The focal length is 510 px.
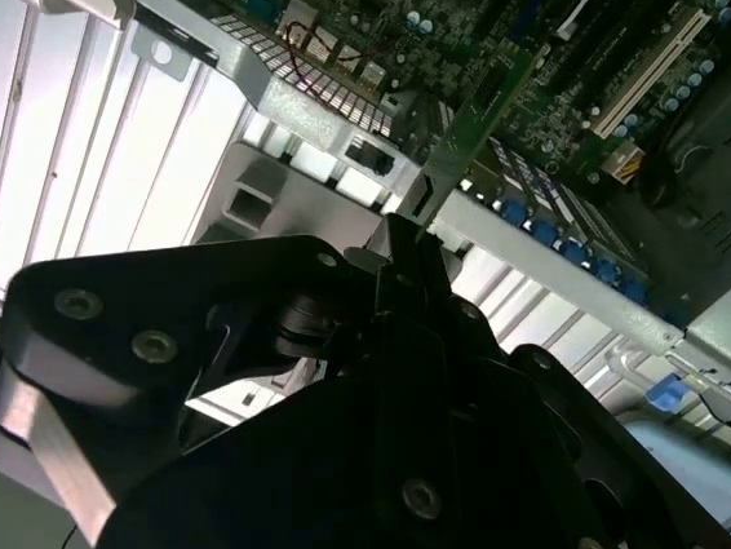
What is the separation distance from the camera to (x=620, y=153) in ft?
1.10

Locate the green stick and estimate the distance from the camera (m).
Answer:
(481,113), 0.150 m

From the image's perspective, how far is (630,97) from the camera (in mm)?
317

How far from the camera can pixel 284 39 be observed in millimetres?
301

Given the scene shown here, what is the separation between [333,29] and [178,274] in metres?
0.27

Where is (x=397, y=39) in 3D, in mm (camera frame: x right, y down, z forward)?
(20, -150, 325)

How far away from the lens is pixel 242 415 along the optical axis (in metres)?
0.54

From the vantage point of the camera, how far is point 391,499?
61 mm

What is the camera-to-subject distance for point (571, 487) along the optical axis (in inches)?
2.94

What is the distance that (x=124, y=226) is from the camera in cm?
43.8

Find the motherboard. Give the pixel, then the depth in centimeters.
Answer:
[581,49], 31.8 centimeters

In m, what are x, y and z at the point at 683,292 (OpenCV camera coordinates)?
(0.162, 0.009, 0.255)

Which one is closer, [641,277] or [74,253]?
[641,277]

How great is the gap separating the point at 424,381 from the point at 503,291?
14.46 inches

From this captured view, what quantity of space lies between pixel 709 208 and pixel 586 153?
10.0cm

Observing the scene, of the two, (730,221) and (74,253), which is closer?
(730,221)

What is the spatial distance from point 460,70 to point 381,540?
0.32m

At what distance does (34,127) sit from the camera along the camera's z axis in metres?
0.40

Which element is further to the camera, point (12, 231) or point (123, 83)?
point (12, 231)
